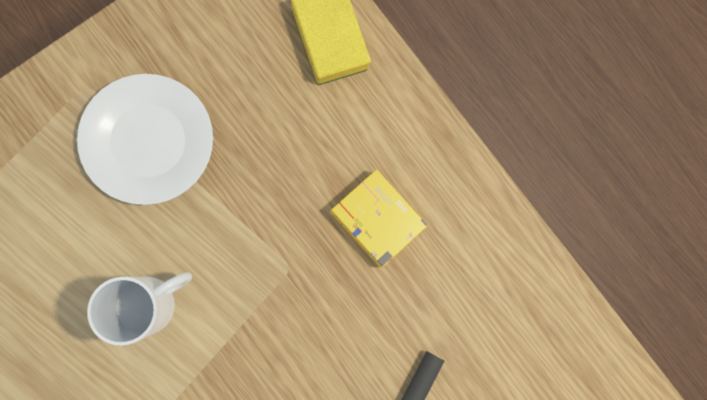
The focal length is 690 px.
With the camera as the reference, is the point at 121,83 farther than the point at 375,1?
No

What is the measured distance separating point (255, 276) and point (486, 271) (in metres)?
0.283

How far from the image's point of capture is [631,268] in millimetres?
1725

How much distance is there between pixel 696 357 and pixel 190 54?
147.8cm

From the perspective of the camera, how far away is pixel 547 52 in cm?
176.5

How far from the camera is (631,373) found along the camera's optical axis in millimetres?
857

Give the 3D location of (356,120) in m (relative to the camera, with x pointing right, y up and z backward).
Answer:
(0.004, 0.099, -0.860)

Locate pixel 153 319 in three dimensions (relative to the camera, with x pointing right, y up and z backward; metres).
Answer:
(-0.204, -0.122, -0.707)

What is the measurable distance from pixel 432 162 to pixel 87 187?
0.418 meters

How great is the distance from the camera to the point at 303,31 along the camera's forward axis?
32.59 inches

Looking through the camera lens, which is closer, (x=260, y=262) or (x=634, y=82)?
(x=260, y=262)

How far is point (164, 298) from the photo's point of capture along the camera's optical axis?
761mm

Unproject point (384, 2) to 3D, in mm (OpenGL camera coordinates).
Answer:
(79, 497, -1740)

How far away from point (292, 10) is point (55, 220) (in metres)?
0.381

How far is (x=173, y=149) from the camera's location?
0.831 metres

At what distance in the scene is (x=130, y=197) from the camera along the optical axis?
809 millimetres

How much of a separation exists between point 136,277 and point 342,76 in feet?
1.121

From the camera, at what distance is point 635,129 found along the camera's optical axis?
1.764m

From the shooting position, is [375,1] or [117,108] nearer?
[117,108]

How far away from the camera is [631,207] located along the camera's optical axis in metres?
1.741

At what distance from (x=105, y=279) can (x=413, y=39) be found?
3.739ft
